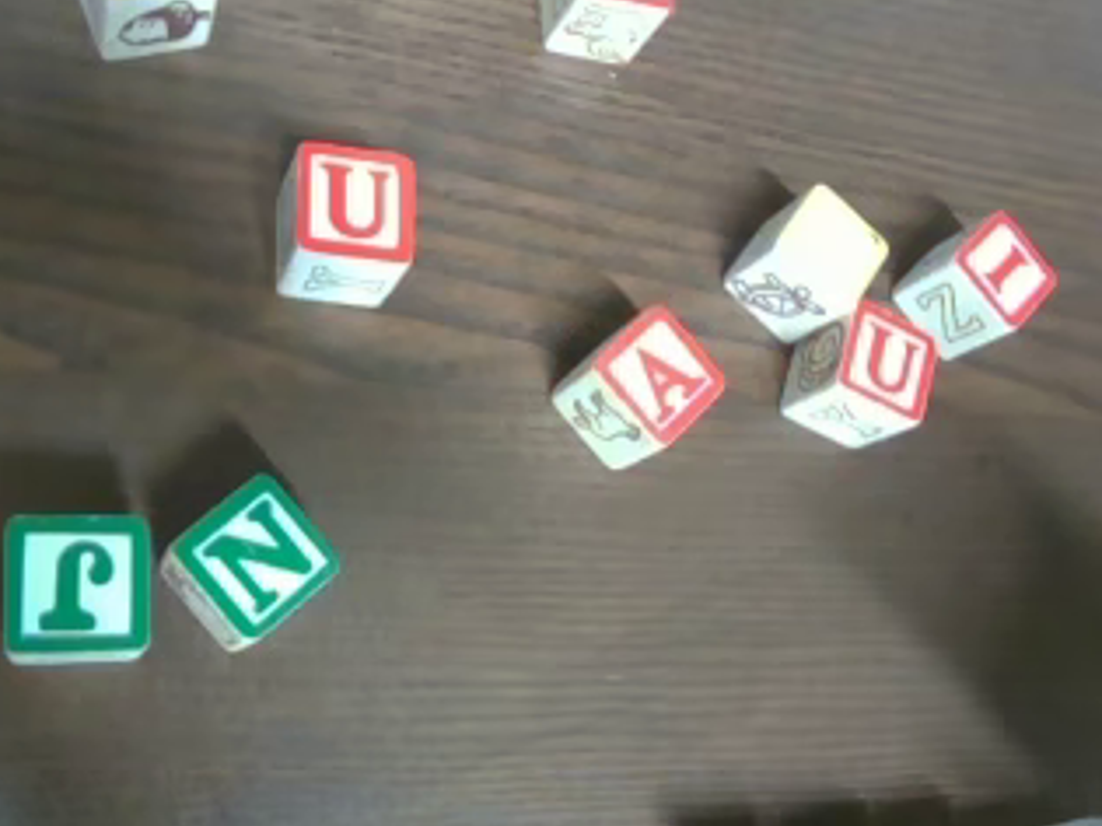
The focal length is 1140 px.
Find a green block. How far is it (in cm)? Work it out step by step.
Location: (75, 558)
Opposite edges: (78, 516), (78, 663)
Apparent span = 663 - 516 = 147 px
True span ≈ 3.2 cm
Depth = focal length × true span / apparent span = 1140 × 3.2 / 147 = 24.8 cm
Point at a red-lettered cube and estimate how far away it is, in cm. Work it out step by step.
Location: (348, 218)
Opposite edges: (346, 148), (346, 302)
Apparent span = 302 - 148 = 154 px
True span ≈ 3.9 cm
Depth = focal length × true span / apparent span = 1140 × 3.9 / 154 = 28.9 cm
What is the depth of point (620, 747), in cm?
31.5
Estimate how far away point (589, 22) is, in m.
0.338
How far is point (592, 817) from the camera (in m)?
0.308
